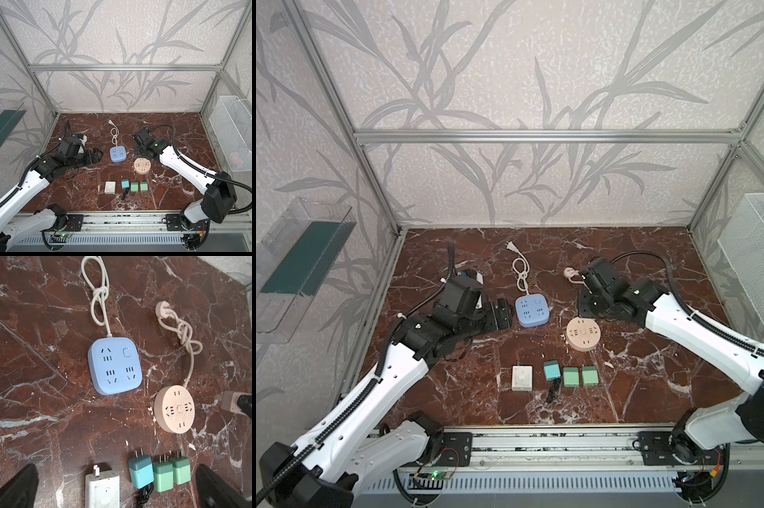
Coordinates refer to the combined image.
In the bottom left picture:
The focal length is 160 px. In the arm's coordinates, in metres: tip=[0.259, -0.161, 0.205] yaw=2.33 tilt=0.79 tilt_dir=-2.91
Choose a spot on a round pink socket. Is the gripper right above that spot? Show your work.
Round pink socket: at (175, 411)
Spot straight below the gripper: (63, 438)
Error right in the image ≈ 0.230 m
Error up in the image ≈ 0.044 m
Image right, in the arm's axes = (cos(yaw), sin(yaw)) = (cos(2.33), sin(2.33)) = (-0.688, 0.725)
Image up, in the arm's axes = (-sin(yaw), cos(yaw)) = (-0.725, -0.688)
Move = error right · image right + error up · image up = 0.230 · (-0.688, 0.725) + 0.044 · (-0.725, -0.688) = (-0.190, 0.136) m
Target = tip + move = (0.259, -0.161) + (-0.190, 0.136) = (0.069, -0.025) m
Distance to move = √((-0.190)² + 0.136²) = 0.234 m
Lined up (within 0.02 m)? 0.234 ≥ 0.02, so no
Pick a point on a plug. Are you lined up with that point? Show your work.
Plug: at (230, 403)
Spot straight below the gripper: (63, 438)
Error right in the image ≈ 0.200 m
Error up in the image ≈ 0.050 m
Image right, in the arm's axes = (cos(yaw), sin(yaw)) = (cos(2.33), sin(2.33)) = (-0.688, 0.725)
Image up, in the arm's axes = (-sin(yaw), cos(yaw)) = (-0.725, -0.688)
Move = error right · image right + error up · image up = 0.200 · (-0.688, 0.725) + 0.050 · (-0.725, -0.688) = (-0.174, 0.111) m
Target = tip + move = (0.259, -0.161) + (-0.174, 0.111) = (0.085, -0.050) m
Distance to move = √((-0.174)² + 0.111²) = 0.206 m
Lined up (within 0.02 m)? 0.206 ≥ 0.02, so no
